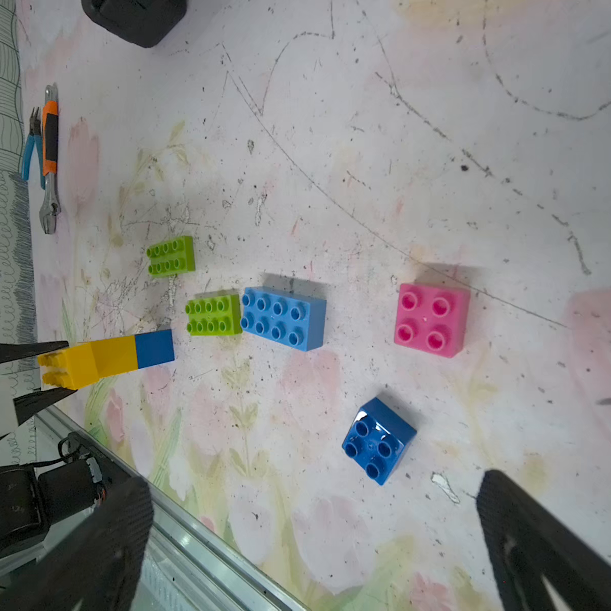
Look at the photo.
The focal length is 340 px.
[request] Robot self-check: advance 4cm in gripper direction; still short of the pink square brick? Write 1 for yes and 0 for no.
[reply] 1
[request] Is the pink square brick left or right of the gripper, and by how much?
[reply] 6.0cm to the right.
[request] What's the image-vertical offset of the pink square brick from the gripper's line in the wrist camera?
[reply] 0.7cm up.
